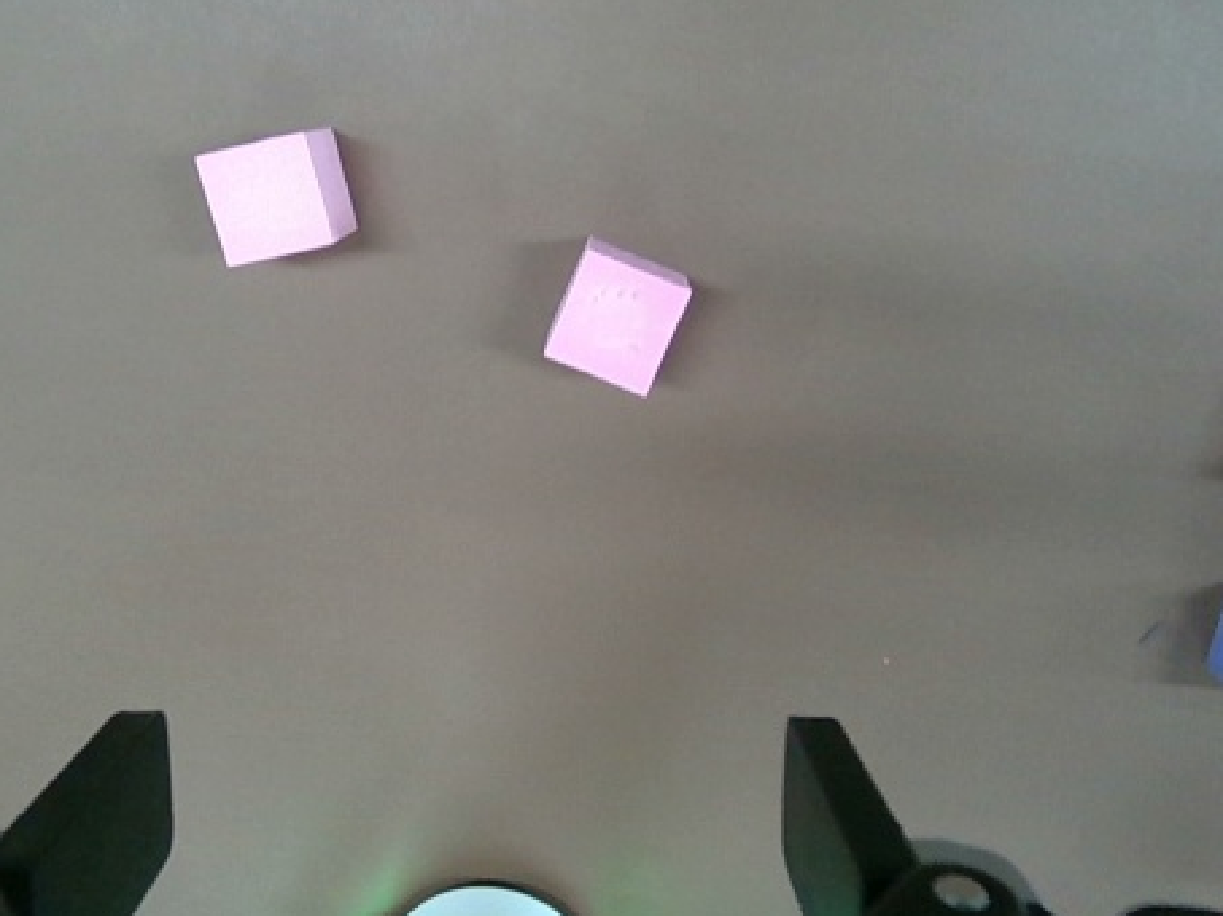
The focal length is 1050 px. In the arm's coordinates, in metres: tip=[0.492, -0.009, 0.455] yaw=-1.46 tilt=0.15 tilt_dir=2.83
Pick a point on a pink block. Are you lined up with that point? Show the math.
Pink block: pixel (278, 198)
Where the gripper would land: (568, 332)
Gap right in the picture: about -0.150 m
Gap up in the picture: about 0.074 m
Picture right, in the arm's axes = (cos(yaw), sin(yaw)) = (cos(-1.46), sin(-1.46)) = (0.111, -0.994)
Picture up, in the arm's axes = (-sin(yaw), cos(yaw)) = (0.994, 0.111)
Move = gap right * picture right + gap up * picture up = -0.150 * (0.111, -0.994) + 0.074 * (0.994, 0.111) = (0.057, 0.157) m
Target = tip + move = (0.492, -0.009) + (0.057, 0.157) = (0.549, 0.148) m
Distance to move = sqrt(0.057^2 + 0.157^2) = 0.167 m
Lined up (within 0.02 m)? 0.167 >= 0.02, so no
